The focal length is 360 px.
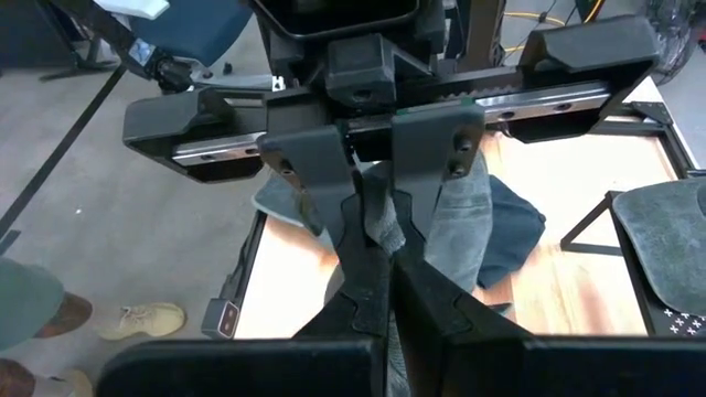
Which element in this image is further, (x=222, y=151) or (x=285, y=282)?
(x=285, y=282)

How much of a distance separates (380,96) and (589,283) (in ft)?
1.834

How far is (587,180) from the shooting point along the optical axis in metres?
0.643

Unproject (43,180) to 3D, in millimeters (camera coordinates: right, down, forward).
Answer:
(-1630, -100, 1823)

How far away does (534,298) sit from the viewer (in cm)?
52.9

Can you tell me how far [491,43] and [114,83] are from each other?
2.515m

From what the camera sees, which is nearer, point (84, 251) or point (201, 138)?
point (201, 138)

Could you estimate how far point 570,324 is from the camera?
505 mm

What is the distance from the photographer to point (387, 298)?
7.3cm

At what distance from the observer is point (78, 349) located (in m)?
1.342

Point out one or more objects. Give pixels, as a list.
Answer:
- grey hat (381, 226)

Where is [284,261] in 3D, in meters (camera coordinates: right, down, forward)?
(-0.121, 0.100, 0.575)

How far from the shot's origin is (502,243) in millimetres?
537

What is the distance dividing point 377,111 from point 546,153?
0.647m

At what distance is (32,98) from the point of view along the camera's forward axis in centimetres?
221.2

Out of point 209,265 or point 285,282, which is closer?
point 285,282

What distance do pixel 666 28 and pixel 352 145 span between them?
7.792ft

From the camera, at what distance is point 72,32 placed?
2.397 meters
